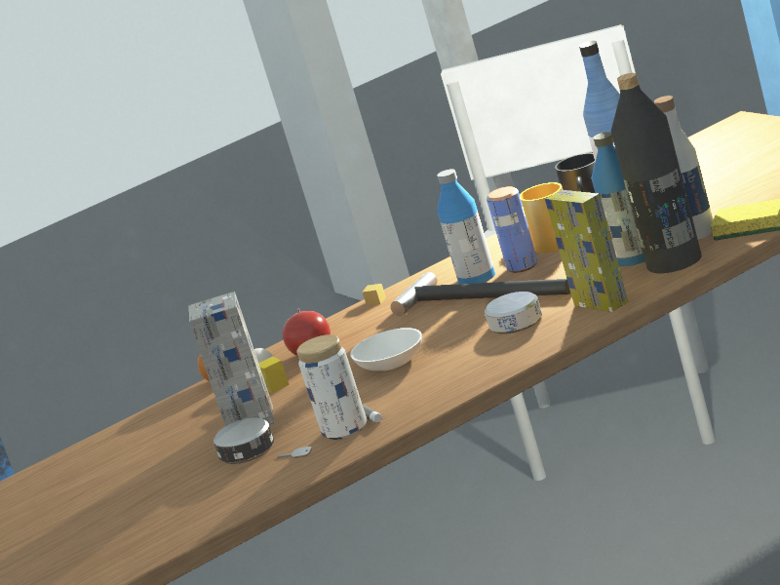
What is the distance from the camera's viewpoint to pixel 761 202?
11.832ft

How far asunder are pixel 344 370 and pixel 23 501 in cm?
54.6

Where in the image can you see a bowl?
[387,349]

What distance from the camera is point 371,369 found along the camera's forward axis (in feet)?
11.327

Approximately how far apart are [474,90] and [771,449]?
103.9 centimetres

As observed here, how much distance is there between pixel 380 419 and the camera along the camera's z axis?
10.804ft

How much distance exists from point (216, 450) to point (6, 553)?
13.25 inches

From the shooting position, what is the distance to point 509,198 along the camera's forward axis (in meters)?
3.652

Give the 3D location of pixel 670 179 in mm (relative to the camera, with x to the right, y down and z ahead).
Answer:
(429, -172, 3466)

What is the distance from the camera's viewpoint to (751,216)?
3.560 metres

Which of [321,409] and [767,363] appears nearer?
[321,409]

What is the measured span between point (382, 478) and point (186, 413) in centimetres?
173.9

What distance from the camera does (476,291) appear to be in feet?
11.896

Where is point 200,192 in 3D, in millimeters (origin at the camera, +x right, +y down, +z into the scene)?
(-655, -345, 7821)

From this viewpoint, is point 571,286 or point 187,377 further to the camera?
point 187,377

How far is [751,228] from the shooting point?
11.672 feet

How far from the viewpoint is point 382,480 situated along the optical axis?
17.145 ft

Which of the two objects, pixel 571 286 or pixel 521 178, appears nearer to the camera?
pixel 571 286
